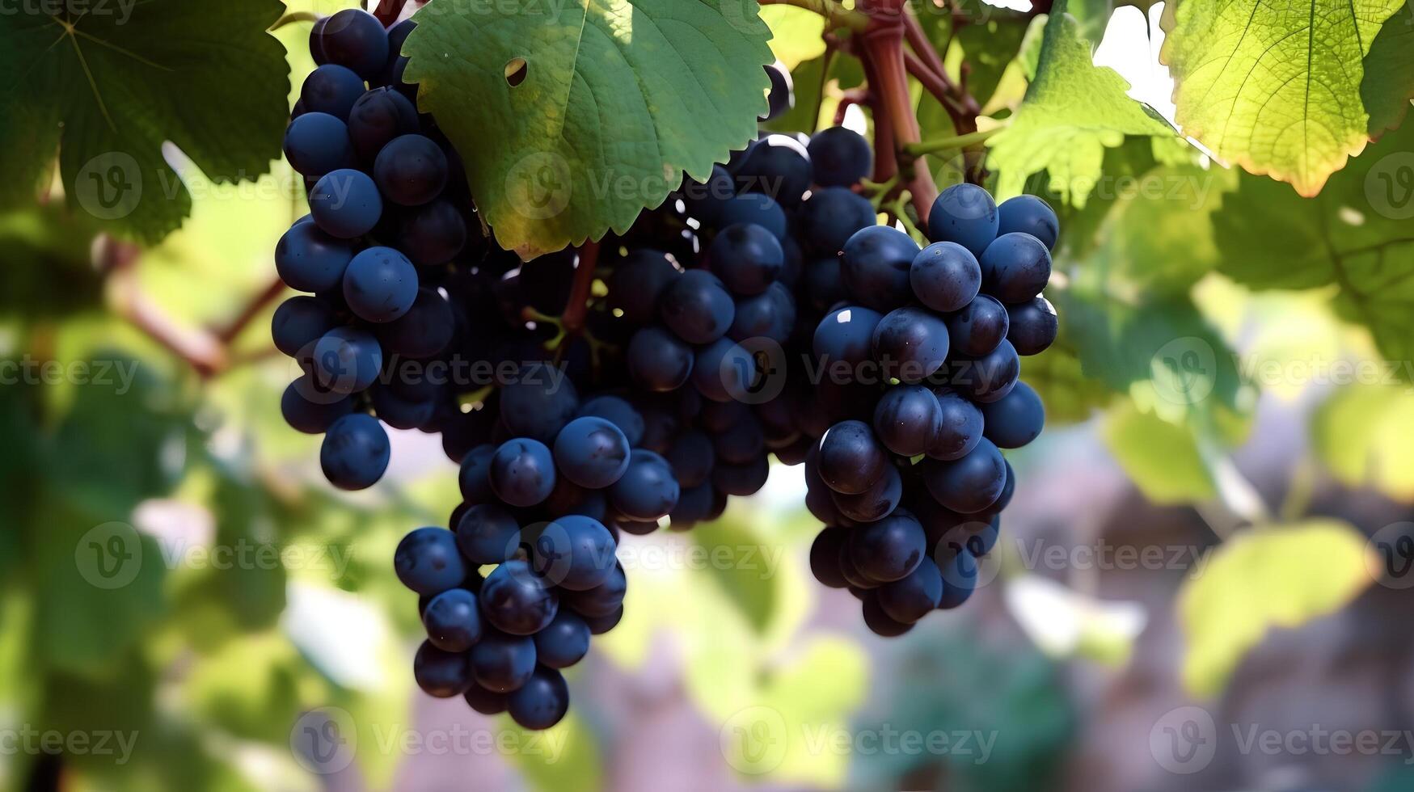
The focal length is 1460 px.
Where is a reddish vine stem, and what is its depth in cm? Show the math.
Location: (580, 288)
Opposite edges: (570, 334), (593, 241)
Apparent span = √((593 − 570)² + (334 − 241)²) = 96 px
Actual span ≈ 2.1 cm
Distance from the camera = focal length × actual span / apparent span = 1460 × 2.1 / 96 = 31.9 cm
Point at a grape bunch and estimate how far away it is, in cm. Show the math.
Location: (645, 372)
Opposite edges: (277, 327), (1041, 418)
Apparent span = √((1041 − 277)² + (418 − 327)²) = 769 px
Actual span ≈ 16.2 cm
Distance from the camera = focal length × actual span / apparent span = 1460 × 16.2 / 769 = 30.8 cm
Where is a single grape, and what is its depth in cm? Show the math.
Location: (968, 480)
Opposite edges: (929, 491), (1006, 465)
Apparent span = √((1006 − 929)² + (491 − 465)²) = 81 px
Actual span ≈ 1.6 cm
Distance from the camera = focal length × actual span / apparent span = 1460 × 1.6 / 81 = 28.8 cm
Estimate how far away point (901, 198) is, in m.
0.330
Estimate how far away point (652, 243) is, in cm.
33.0
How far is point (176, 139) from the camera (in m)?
0.349
